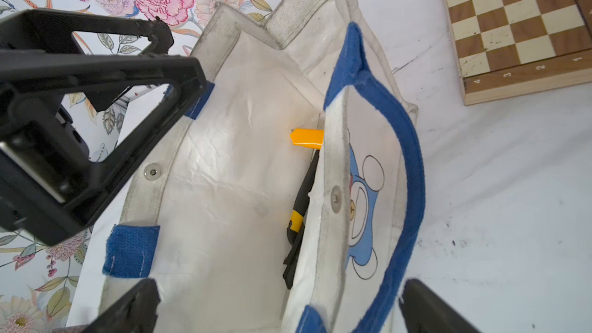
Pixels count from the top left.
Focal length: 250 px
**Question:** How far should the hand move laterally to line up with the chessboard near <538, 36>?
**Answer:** Right 272 mm

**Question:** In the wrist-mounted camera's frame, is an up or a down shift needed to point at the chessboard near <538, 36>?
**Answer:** Up

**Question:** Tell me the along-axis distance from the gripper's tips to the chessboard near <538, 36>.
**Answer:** Approx. 227 mm

